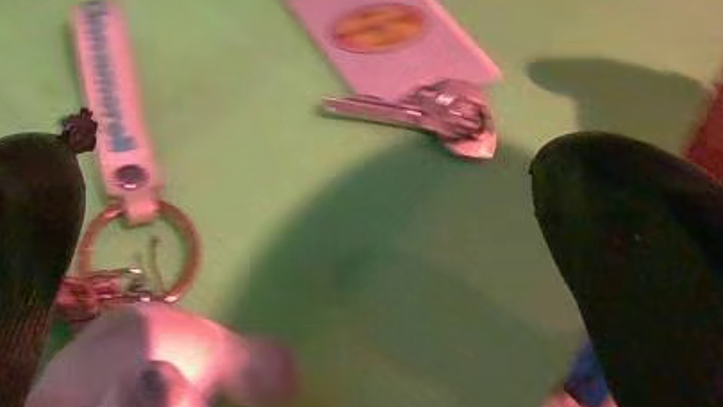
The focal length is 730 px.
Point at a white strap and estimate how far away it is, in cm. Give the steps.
Location: (125, 154)
Edges: (93, 117), (140, 106)
Size in pixels = sqrt((140 - 93)^2 + (117 - 106)^2) = 48 px
Physical size: about 1.3 cm
Depth = focal length * physical size / size in pixels = 730 * 1.3 / 48 = 19.8 cm
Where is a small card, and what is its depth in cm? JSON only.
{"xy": [363, 6], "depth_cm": 26.3}
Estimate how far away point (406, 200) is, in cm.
21.2
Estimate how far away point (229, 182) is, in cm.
20.3
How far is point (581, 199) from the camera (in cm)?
9.2
